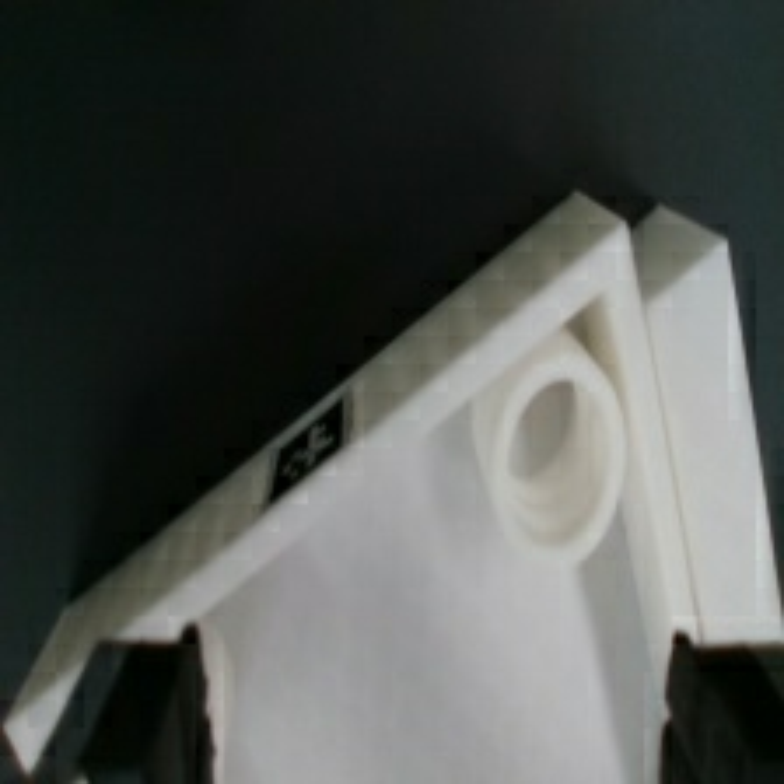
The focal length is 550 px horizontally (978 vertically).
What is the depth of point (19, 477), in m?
0.157
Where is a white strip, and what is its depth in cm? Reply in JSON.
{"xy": [701, 351], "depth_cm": 13.7}
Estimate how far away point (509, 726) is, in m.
0.183
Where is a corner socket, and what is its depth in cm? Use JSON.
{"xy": [554, 456], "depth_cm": 16.1}
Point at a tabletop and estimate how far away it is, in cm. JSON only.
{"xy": [246, 222], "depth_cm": 14.9}
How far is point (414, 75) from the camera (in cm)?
14.5
